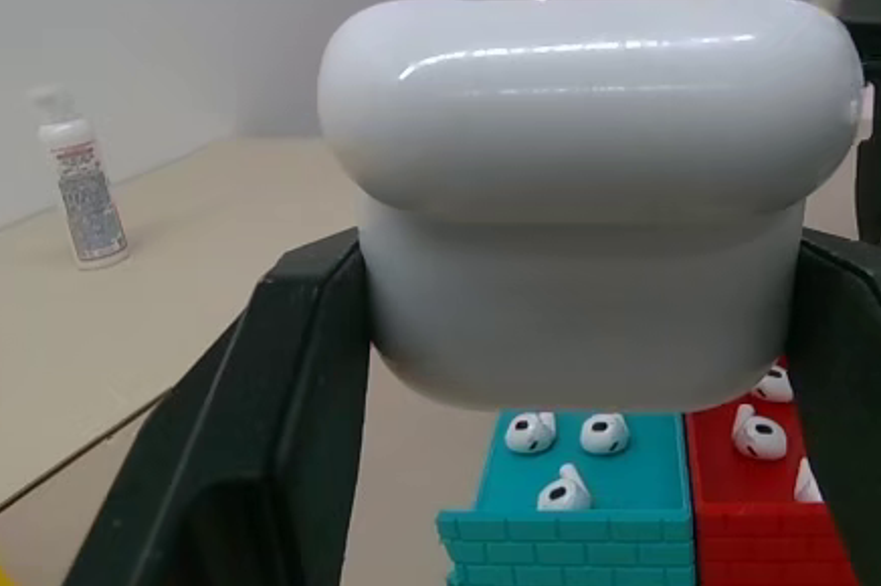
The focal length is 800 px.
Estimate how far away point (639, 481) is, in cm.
26.6
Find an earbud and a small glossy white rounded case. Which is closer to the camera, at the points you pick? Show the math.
Earbud: at (758, 437), depth: about 26.4 cm
Small glossy white rounded case: at (586, 174), depth: about 7.5 cm
Compare the depths: 7.5 < 26.4
Answer: small glossy white rounded case
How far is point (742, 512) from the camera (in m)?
0.207
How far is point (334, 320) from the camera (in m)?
0.078
